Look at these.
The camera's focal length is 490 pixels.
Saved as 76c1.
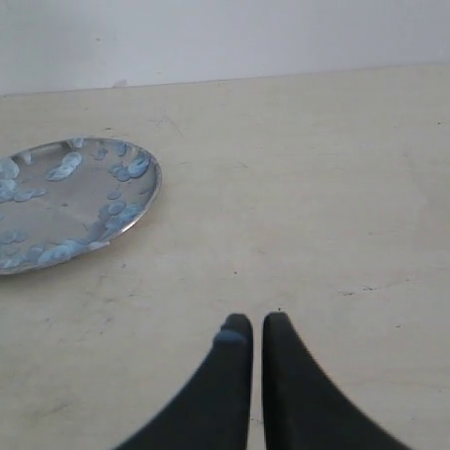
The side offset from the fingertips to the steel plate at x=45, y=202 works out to 20 cm left.
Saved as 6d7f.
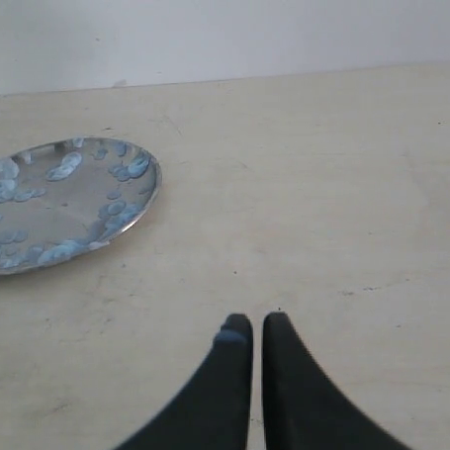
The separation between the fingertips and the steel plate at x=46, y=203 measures 41 cm.
